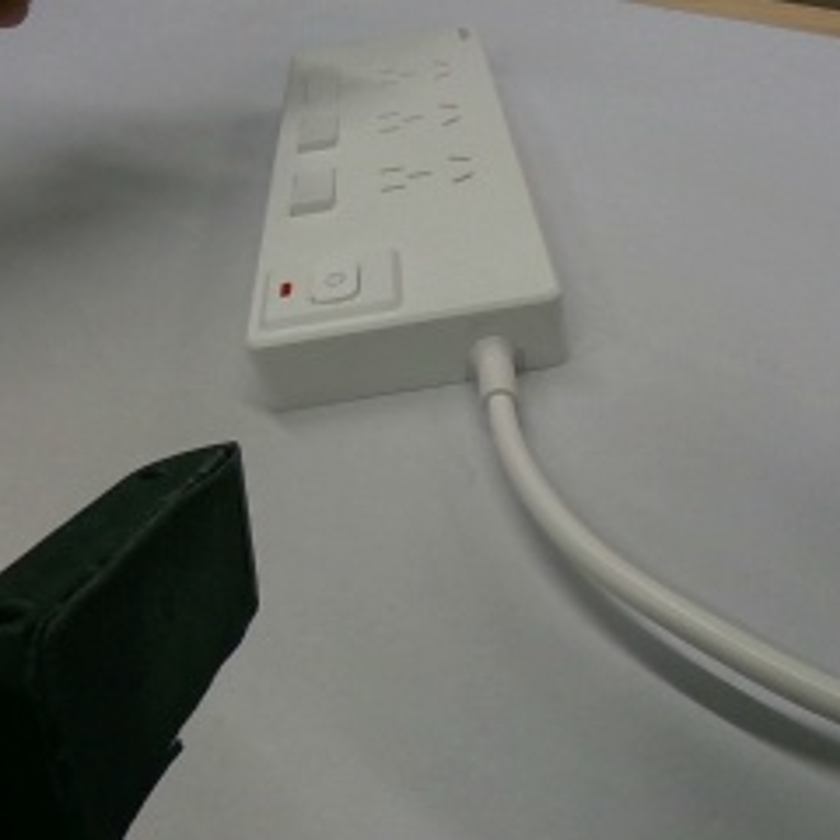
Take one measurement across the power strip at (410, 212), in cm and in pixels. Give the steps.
Real span ≈ 8.3 cm
Opposite edges: (264, 236), (527, 193)
Span in pixels = √((527 − 264)² + (236 − 193)²) = 266 px
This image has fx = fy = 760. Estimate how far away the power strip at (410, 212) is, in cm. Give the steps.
Depth = focal length × real span ÷ span in pixels = 760 × 8.3 ÷ 266 = 23.7 cm
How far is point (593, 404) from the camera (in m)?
0.21
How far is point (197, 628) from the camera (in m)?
0.08
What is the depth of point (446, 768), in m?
0.14
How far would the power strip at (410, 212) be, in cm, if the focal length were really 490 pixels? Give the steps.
Depth = focal length × real span ÷ span in pixels = 490 × 8.3 ÷ 266 = 15.3 cm
